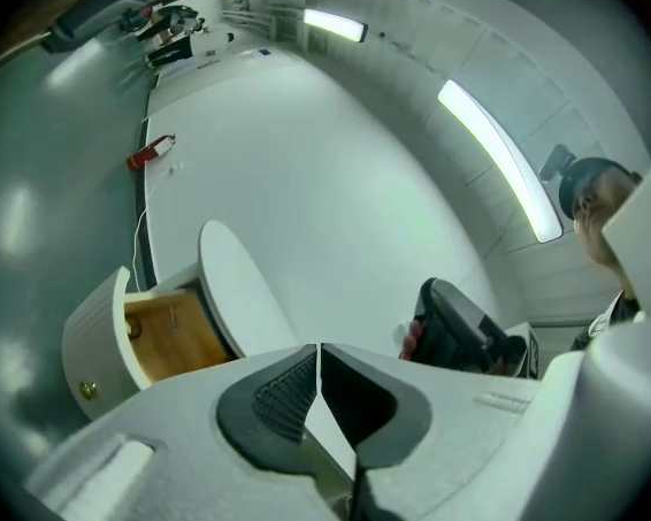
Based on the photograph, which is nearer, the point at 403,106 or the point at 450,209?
the point at 450,209

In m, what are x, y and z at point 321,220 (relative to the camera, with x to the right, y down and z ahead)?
(-0.025, -0.248, 1.048)

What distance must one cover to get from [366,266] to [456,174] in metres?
1.319

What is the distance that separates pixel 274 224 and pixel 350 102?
1528 mm

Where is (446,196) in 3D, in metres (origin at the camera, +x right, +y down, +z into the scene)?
(1.001, -0.531, 1.219)

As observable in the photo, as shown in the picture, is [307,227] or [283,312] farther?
[307,227]

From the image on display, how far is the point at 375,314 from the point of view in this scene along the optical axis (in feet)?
3.121

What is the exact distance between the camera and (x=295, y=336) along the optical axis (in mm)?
862

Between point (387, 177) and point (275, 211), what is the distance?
841mm

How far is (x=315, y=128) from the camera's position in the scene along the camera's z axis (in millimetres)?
1243

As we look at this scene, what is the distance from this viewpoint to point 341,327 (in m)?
0.918

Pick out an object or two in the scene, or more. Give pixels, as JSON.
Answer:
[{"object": "small brass knob", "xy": [89, 392]}]

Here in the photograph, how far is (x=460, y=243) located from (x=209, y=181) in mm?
1906

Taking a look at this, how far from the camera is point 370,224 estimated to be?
1.075 meters

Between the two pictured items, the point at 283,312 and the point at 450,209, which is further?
the point at 450,209

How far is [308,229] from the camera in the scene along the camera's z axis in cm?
102.6

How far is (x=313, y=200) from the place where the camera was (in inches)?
42.30

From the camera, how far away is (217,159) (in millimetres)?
1088
